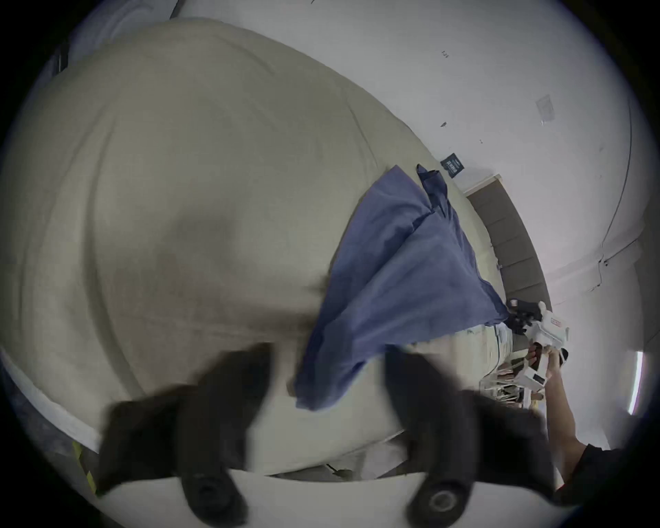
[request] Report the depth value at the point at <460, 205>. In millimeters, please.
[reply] 772 millimeters
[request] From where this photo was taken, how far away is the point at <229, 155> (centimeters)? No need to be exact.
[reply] 15 centimeters
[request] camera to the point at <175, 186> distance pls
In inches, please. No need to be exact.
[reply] 4 inches
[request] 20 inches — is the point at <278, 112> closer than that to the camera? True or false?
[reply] true
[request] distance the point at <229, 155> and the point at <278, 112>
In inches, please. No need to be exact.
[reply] 5 inches
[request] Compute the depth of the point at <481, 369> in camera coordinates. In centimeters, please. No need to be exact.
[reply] 39 centimeters
